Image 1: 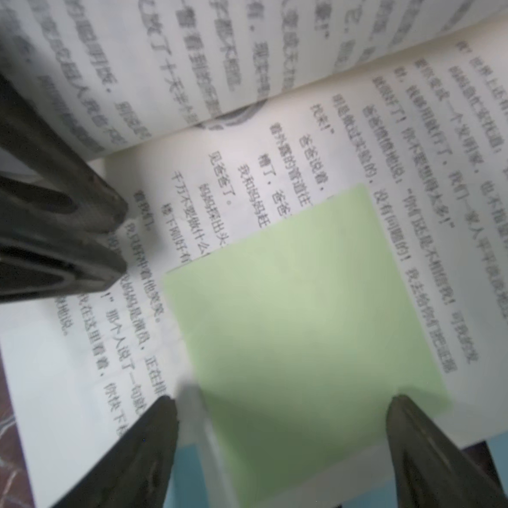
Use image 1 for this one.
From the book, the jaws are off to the left as seen in the photo.
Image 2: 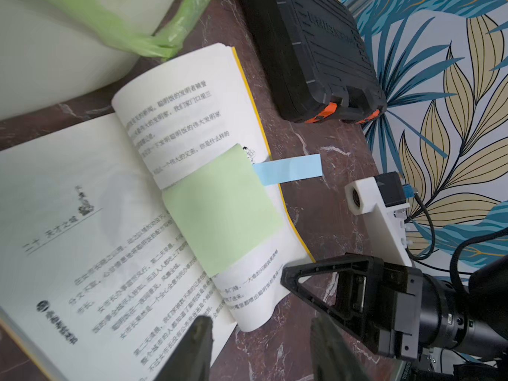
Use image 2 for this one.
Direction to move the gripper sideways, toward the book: left.
